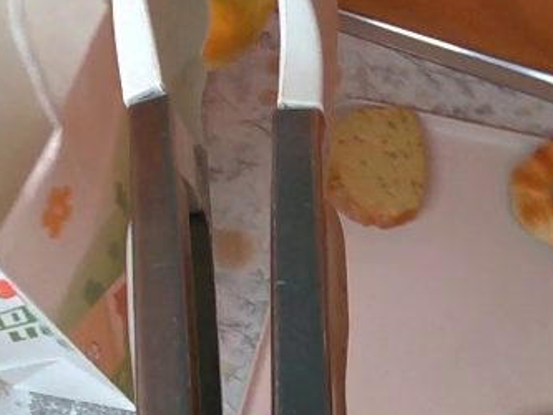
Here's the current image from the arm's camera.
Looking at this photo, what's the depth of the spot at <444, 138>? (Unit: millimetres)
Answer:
Its depth is about 605 millimetres.
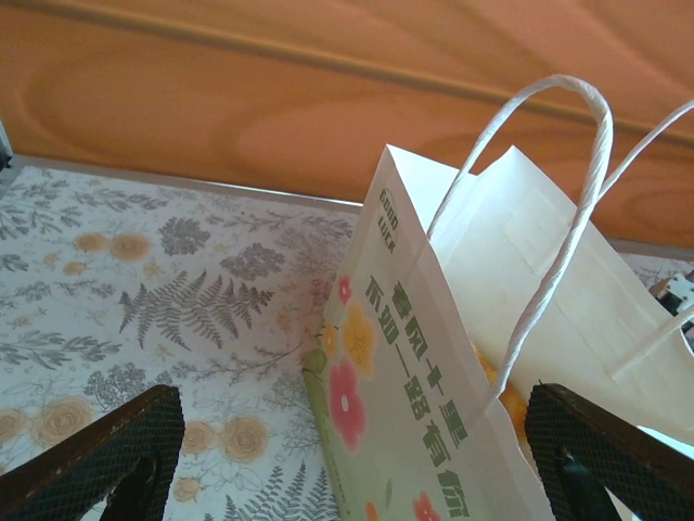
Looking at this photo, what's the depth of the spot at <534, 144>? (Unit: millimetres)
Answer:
Its depth is about 601 millimetres.
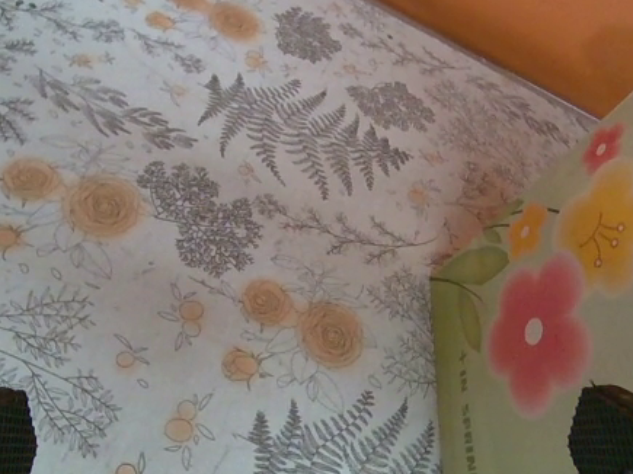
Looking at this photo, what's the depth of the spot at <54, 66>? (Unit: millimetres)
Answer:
Its depth is about 345 millimetres.
